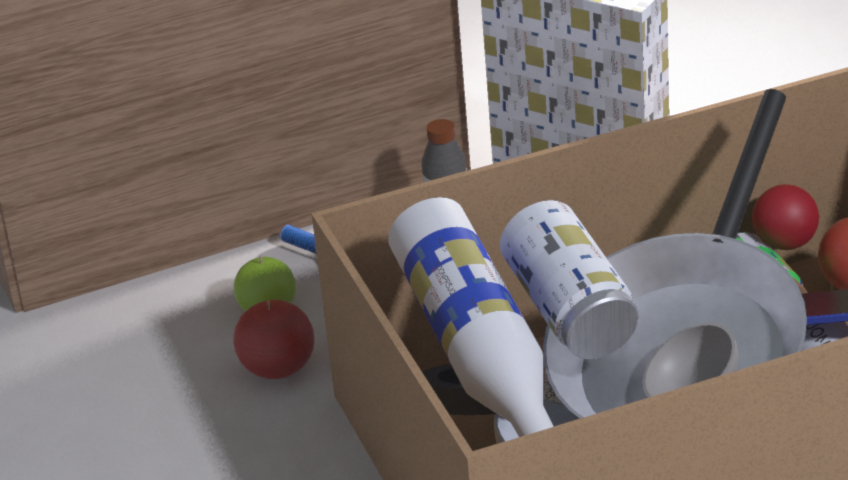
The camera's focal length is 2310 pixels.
[request] Distance to pixel column 421, row 166 exceeds distance to the bowl at column 691, row 358 by how much? Tell me briefly.
[reply] Something like 1.6 feet.
[request] For this image, determine the depth of the ball at column 785, row 217. Tell me briefly.
[reply] Looks like 7.5 feet.
[request] Along the viewing direction, how far away is the jar at column 569, row 279? Answer in a sentence.
[reply] It's about 6.7 feet away.
[request] Is the bottle at column 471, row 311 less than 10 feet out from the lens? Answer yes or no.
[reply] yes
[request] Which one is more distant from the lens: pixel column 799, row 145 or pixel column 470, row 36? Answer in a sentence.
[reply] I think pixel column 470, row 36.
[request] Which of pixel column 707, row 22 or pixel column 38, row 229 is the shorter distance from the camera? Tell me briefly.
[reply] Pixel column 38, row 229, by the look of it.
[request] Which is closer to where the photo was taken from, pixel column 523, row 378 or pixel column 151, row 211? Answer in a sentence.
[reply] Pixel column 523, row 378 is closest.
